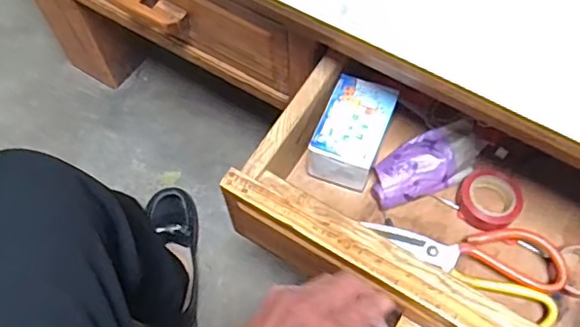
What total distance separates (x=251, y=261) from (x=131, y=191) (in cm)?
24.1

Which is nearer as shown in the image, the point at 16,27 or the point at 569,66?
the point at 569,66

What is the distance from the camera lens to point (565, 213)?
2.013 feet

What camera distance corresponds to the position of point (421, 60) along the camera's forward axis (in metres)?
0.493

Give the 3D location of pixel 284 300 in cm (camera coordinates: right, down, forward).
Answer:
(-0.4, 10.0, 41.7)

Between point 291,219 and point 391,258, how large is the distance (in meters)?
0.094

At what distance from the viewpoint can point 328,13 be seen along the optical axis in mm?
507

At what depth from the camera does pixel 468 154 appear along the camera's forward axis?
1.998 ft

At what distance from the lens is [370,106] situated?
602 millimetres

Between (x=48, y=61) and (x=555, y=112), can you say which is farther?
(x=48, y=61)

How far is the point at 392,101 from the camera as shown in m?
0.604

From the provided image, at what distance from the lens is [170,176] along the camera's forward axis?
993 mm

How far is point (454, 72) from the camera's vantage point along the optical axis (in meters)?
0.489

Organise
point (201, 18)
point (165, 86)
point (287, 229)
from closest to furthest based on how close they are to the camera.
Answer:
1. point (287, 229)
2. point (201, 18)
3. point (165, 86)

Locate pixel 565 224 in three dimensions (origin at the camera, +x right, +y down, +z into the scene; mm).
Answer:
(294, 65, 609)

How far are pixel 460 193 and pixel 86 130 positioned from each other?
2.308 feet

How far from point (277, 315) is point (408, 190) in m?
0.247

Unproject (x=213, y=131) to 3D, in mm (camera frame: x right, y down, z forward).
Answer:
(-141, -58, 1052)

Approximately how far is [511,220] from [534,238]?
0.033 metres

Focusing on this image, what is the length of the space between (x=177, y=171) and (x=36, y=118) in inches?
11.55

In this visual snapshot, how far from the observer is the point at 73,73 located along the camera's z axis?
1095 millimetres

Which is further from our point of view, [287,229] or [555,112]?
[287,229]

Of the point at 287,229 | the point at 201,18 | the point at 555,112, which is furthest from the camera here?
the point at 201,18
